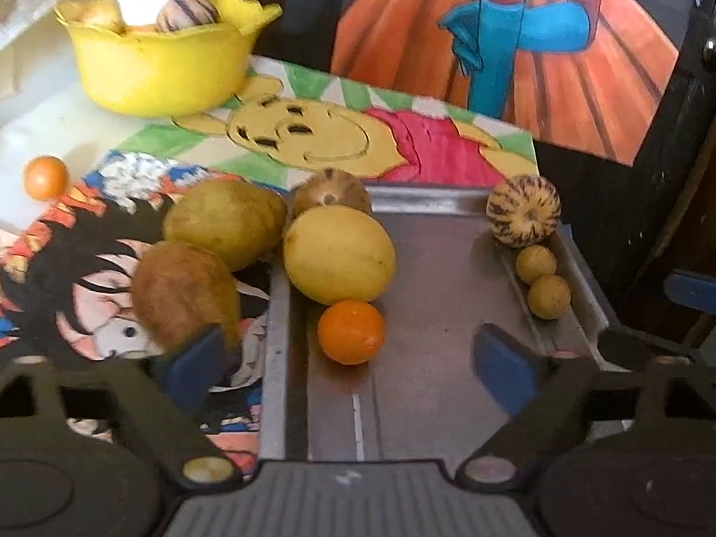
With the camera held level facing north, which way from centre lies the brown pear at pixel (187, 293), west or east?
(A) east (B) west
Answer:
B
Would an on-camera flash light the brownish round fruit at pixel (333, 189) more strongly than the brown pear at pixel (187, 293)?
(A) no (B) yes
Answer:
A
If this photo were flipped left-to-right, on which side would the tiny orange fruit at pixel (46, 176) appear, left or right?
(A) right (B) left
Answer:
A
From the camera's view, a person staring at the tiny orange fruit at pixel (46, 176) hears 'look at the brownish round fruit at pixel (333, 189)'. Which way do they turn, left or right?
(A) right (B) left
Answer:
A
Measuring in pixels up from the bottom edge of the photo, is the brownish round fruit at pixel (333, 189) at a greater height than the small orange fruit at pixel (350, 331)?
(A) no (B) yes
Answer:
B
